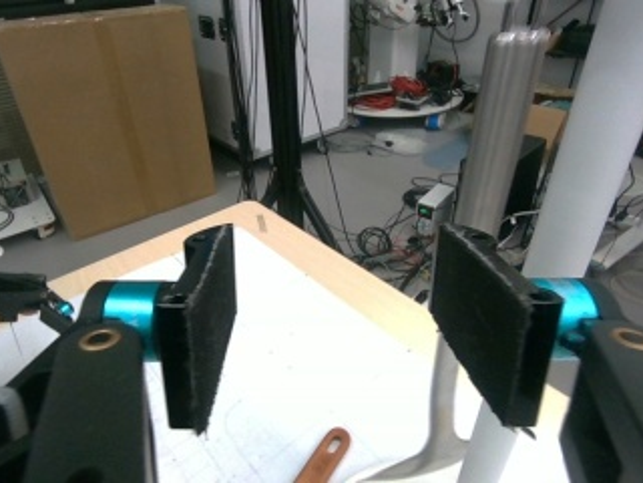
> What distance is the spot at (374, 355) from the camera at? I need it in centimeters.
About 53 centimeters
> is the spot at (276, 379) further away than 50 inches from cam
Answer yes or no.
No
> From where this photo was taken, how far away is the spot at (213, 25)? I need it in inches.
About 84 inches
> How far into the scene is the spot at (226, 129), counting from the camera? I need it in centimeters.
About 248 centimeters
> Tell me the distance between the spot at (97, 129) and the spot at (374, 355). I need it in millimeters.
About 1730 millimeters
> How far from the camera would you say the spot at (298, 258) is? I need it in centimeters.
About 74 centimeters
